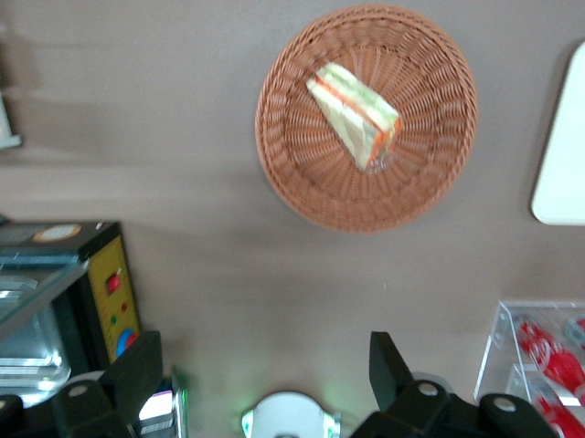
larger camera distance the sandwich @ (x=354, y=114) or the basket @ (x=303, y=173) - The basket.
the spot at pixel (x=366, y=228) depth from viewpoint - 20.3 in.
range the tray @ (x=563, y=163) to the basket @ (x=303, y=173) - 15.4 in.
camera range to the tray @ (x=563, y=163) - 20.8 in.
the spot at pixel (x=72, y=363) distance from lens - 20.6 in.
